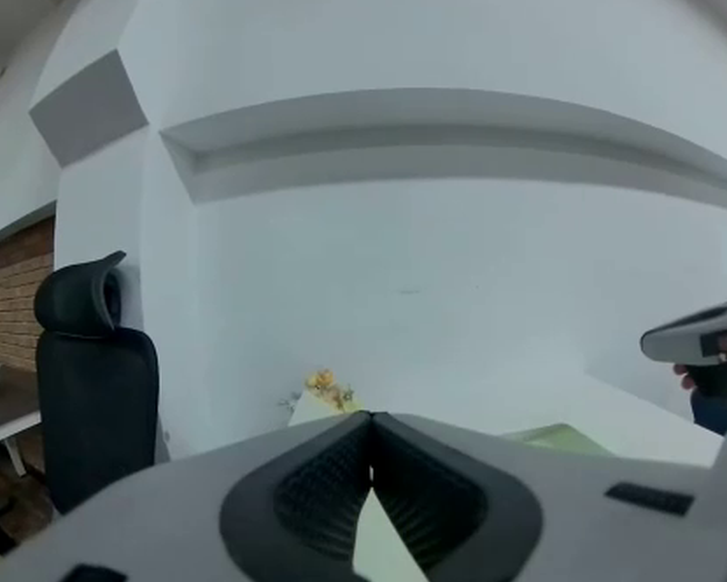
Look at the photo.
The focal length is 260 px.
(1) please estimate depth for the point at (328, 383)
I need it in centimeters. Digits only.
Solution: 56.1
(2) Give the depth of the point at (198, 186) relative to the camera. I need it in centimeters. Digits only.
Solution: 64.1
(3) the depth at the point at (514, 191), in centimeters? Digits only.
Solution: 62.3
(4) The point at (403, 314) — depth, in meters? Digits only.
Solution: 0.641
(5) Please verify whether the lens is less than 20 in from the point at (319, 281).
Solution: no
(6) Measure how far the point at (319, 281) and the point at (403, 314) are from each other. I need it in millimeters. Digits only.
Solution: 222
